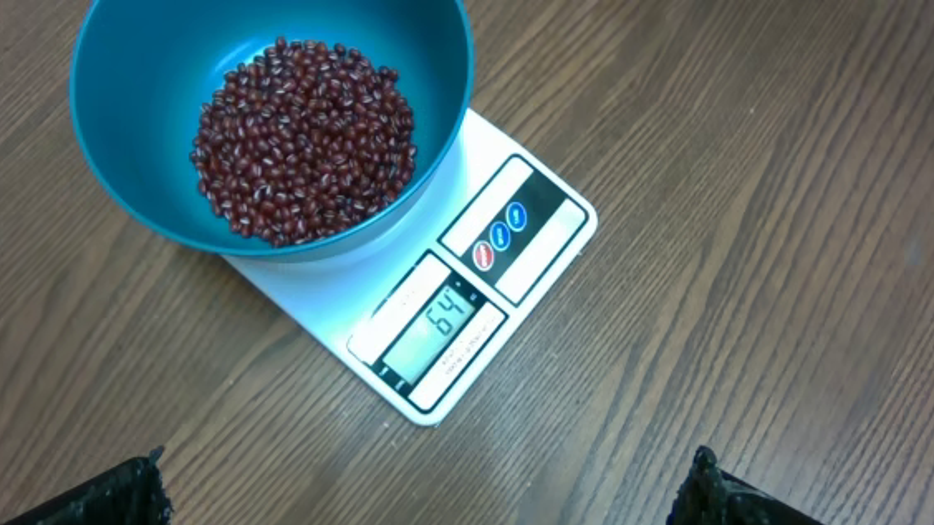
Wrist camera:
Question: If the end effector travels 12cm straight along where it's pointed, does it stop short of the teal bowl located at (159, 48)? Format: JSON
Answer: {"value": true}

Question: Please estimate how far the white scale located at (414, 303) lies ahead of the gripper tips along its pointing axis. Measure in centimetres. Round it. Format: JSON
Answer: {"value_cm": 18}

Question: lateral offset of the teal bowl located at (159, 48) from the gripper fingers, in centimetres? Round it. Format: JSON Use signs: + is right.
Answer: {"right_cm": -13}

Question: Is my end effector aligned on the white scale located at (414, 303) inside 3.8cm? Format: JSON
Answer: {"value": false}

